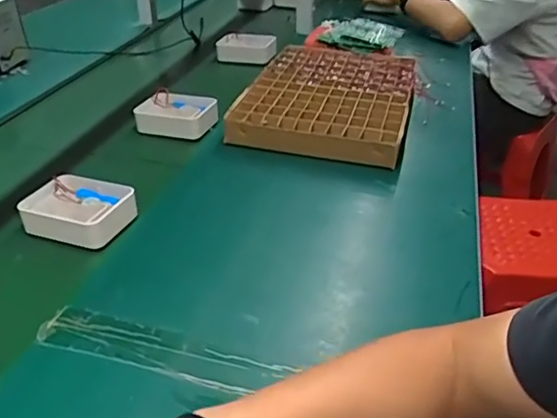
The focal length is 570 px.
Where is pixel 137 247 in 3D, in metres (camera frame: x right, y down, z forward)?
(-0.177, 0.048, 0.712)

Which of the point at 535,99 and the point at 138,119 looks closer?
the point at 138,119

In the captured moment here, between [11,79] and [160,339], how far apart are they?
830mm

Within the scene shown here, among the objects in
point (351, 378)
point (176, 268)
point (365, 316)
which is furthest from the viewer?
point (176, 268)

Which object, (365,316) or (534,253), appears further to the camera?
(534,253)

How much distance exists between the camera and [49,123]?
1.233 meters

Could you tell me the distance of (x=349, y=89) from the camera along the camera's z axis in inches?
40.55

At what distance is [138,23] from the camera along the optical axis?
1563 millimetres

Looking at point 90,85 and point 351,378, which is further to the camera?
point 90,85

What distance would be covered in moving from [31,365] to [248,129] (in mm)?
489

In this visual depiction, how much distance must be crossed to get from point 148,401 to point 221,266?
0.229 meters

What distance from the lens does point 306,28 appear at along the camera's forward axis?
1667 mm

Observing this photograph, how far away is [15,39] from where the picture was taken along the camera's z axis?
1222 millimetres

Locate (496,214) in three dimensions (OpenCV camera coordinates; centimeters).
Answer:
(47.0, 1.2, 122.9)

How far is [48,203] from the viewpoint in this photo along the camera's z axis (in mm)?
731

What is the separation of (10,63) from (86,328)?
2.799 feet

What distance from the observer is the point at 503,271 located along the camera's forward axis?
3.539ft

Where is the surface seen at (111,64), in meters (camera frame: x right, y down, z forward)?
(-0.392, -0.340, 1.335)

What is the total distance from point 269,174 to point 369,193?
0.151 m

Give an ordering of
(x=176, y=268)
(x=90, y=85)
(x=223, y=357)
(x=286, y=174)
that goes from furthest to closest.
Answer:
1. (x=90, y=85)
2. (x=286, y=174)
3. (x=176, y=268)
4. (x=223, y=357)

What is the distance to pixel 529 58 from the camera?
1.552 metres

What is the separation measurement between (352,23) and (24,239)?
85.6 cm

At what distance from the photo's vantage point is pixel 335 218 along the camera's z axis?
2.508 ft
